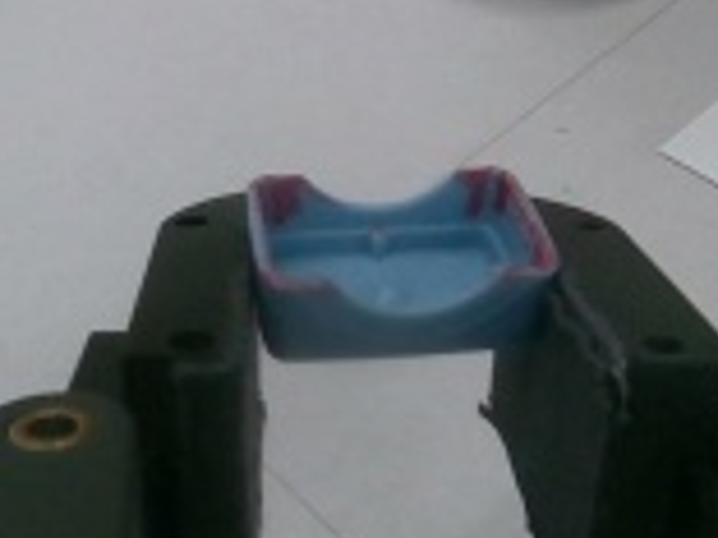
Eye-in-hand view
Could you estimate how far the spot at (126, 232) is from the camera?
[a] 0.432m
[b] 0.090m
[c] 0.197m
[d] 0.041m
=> [c]
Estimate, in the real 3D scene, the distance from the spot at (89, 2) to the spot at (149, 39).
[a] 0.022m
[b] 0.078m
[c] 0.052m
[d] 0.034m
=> [a]
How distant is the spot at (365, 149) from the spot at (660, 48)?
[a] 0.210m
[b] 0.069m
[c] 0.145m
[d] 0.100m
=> [b]
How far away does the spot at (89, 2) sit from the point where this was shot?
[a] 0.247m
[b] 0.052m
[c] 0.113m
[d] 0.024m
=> [a]
